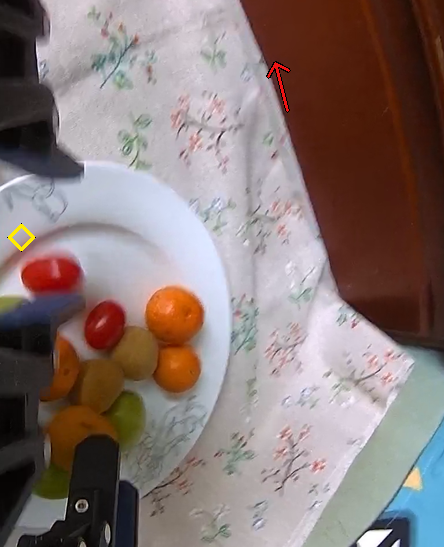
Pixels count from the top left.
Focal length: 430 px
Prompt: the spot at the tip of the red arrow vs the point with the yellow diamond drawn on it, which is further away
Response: the spot at the tip of the red arrow

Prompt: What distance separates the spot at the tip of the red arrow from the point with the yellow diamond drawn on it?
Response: 21.3 cm

